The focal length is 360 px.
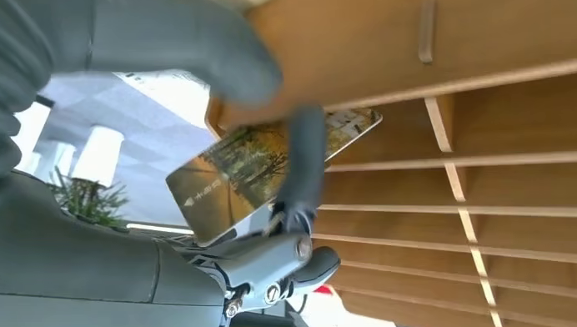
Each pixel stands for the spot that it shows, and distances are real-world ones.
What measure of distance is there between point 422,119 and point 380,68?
0.03 m

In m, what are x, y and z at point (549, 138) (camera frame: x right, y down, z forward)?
(0.079, -0.008, 0.115)

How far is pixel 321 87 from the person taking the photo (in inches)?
5.48

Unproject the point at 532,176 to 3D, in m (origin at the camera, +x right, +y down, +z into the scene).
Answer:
(0.087, 0.005, 0.134)

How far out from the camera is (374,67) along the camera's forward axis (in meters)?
0.13

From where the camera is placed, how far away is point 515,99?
12.5 centimetres

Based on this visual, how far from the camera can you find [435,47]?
117 mm

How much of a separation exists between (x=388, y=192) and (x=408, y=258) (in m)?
0.05

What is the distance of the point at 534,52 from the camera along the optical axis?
10.0cm

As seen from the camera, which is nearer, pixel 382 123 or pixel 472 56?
pixel 472 56

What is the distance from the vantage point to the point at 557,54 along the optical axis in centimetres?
9.6

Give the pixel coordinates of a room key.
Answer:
(244, 177)

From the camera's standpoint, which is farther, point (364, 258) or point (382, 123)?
point (364, 258)

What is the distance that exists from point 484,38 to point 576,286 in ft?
0.37

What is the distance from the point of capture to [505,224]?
15.3 centimetres

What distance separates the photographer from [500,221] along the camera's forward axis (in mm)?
155

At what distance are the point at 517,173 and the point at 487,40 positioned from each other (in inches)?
2.17
